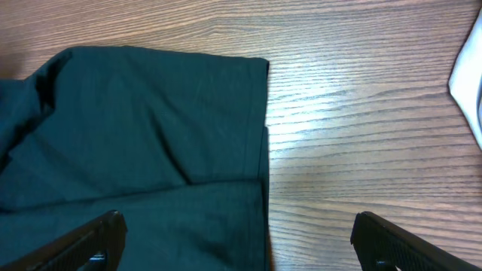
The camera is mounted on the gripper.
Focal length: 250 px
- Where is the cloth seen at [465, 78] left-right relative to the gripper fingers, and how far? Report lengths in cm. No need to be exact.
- right 22 cm
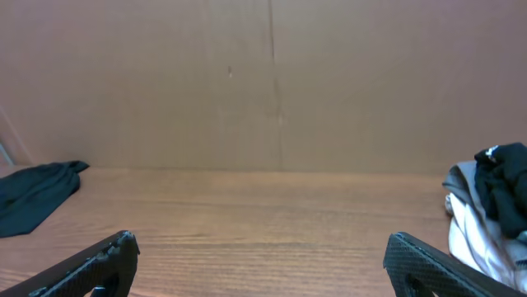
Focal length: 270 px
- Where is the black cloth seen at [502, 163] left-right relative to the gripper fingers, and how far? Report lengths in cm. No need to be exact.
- right 30 cm
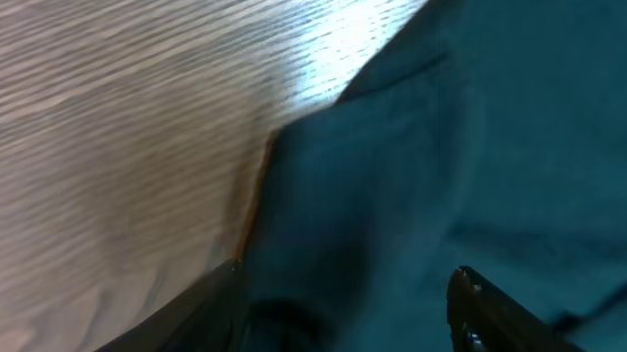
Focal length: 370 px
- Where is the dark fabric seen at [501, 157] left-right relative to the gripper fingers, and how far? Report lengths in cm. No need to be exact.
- right 8 cm
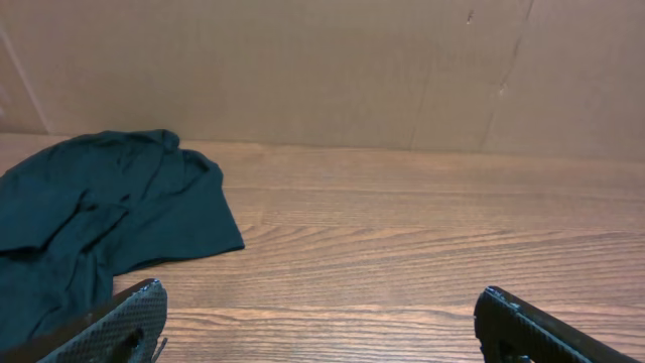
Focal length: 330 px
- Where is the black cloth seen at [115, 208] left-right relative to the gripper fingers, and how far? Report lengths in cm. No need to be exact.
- left 24 cm
